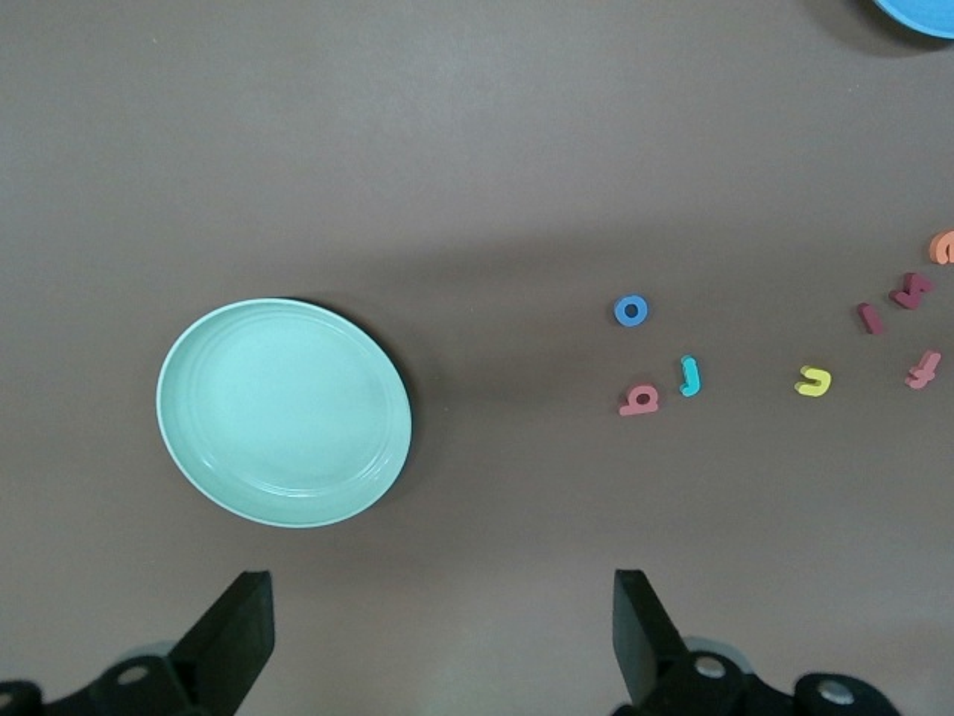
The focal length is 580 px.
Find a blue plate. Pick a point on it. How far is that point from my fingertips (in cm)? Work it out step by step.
Where the fingertips would meet: at (445, 583), depth ≈ 16.4 cm
Blue plate: at (283, 409), depth ≈ 47.2 cm
Ahead = object depth − fingertip depth = 47.2 − 16.4 = 30.8 cm
Right of the fingertips ≈ -15.1 cm
Down from the fingertips ≈ -2.6 cm
Straight-line distance = √(ahead² + right² + down²) = √(30.8² + (-15.1)² + (-2.6)²) = 34.4 cm
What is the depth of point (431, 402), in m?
0.477
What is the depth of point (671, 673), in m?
0.106
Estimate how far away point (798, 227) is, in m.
0.435
